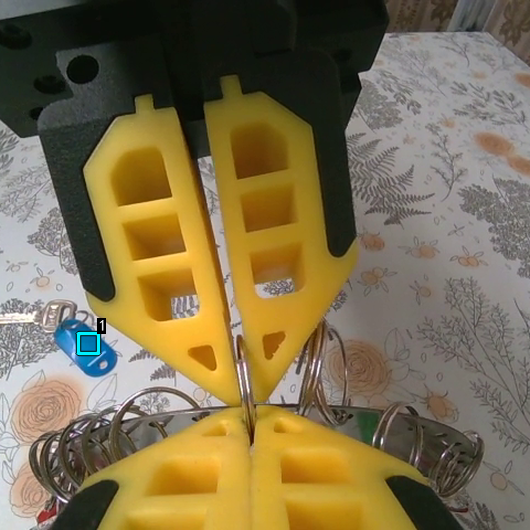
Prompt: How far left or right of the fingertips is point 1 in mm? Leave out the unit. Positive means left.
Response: 101

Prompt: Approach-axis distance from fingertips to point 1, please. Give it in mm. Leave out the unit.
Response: 161

